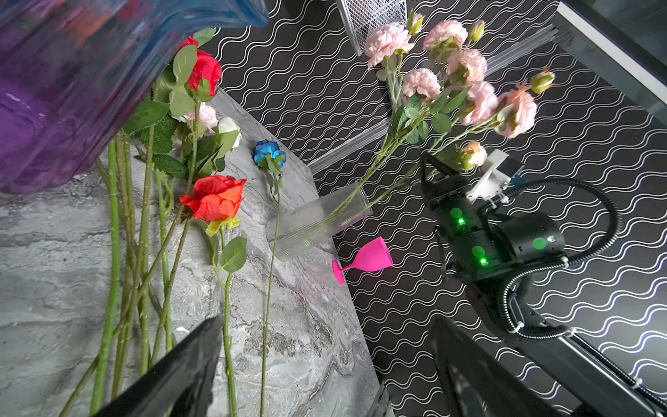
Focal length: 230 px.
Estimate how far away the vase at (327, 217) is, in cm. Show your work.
Physical size: about 20.7 cm
Opposite edges: (269, 243), (368, 200)
Size in the image = sqrt((368 - 269)^2 + (243 - 200)^2) = 108 px
Distance from the camera = focal length * physical size / size in the image = 230 * 20.7 / 108 = 44.1 cm
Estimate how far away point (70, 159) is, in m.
0.166
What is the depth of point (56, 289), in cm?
17.2
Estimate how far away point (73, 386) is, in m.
0.161
